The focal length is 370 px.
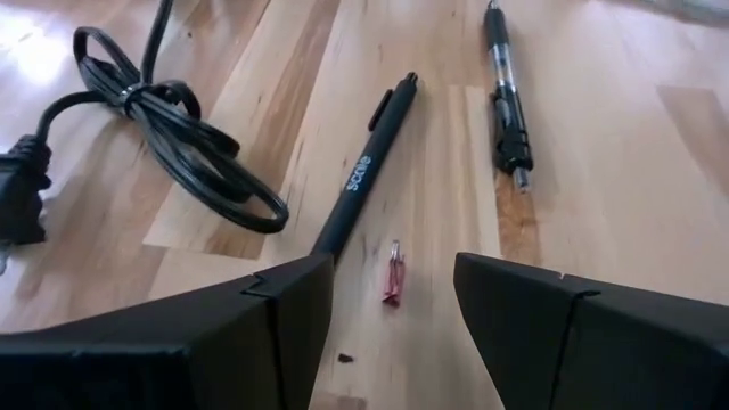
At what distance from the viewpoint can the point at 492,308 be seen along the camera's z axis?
88 mm

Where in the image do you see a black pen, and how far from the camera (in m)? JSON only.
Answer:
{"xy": [365, 183], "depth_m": 0.148}

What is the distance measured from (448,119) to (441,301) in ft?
0.307

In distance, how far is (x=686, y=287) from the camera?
0.136m

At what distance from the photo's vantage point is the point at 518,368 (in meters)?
0.078

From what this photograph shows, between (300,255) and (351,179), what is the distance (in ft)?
0.120

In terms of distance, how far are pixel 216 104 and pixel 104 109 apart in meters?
0.053

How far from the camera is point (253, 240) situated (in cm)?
13.8

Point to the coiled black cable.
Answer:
(172,137)

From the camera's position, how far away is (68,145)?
0.162 meters

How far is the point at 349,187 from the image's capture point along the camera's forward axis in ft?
0.481

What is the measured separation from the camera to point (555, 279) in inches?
2.87

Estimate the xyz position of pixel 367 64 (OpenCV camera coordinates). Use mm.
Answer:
(0, -79, 203)

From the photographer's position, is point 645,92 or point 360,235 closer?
point 360,235

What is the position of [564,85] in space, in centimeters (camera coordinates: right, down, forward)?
(10.8, -6.7, 20.0)

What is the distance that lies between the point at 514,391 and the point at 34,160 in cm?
17.8

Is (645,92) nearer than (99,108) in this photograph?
No

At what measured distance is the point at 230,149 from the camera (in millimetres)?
148

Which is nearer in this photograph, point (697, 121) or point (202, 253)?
point (202, 253)
